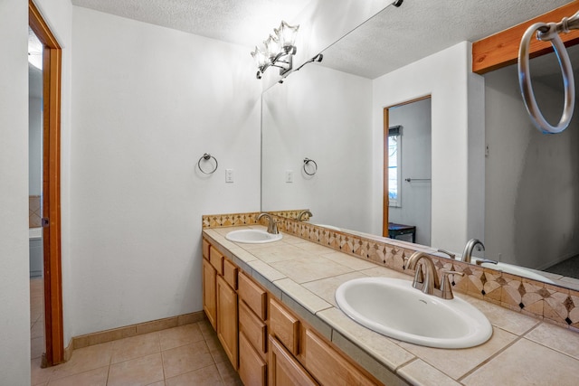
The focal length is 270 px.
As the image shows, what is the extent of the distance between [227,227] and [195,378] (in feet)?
3.61

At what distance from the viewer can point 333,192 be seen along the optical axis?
1.73 m

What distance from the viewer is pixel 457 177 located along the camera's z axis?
40.2 inches

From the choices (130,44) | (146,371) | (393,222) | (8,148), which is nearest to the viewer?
(8,148)

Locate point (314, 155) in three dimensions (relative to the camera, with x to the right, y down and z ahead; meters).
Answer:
(0.18, -0.27, 1.93)

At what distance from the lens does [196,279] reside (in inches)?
89.2

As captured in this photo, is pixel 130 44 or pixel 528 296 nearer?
pixel 528 296

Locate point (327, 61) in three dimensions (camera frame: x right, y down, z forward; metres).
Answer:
(0.25, -0.87, 1.75)

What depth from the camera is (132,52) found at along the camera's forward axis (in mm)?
2008

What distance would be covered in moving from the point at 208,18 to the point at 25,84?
133cm

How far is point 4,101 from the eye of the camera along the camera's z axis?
3.09 feet

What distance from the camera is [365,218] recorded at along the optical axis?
4.75 feet

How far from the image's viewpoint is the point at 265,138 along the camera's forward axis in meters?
2.46

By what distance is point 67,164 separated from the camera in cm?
180

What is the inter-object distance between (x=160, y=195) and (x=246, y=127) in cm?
94

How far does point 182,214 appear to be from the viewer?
2.19 metres

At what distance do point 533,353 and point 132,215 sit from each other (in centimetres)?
228

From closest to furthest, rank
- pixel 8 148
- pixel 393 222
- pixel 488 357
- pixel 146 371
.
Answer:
pixel 488 357 → pixel 8 148 → pixel 393 222 → pixel 146 371

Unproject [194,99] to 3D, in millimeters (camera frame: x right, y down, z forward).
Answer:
(-786, -775, 2215)

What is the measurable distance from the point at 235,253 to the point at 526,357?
1234mm

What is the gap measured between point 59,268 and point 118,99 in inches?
47.9

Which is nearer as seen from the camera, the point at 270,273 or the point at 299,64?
the point at 270,273
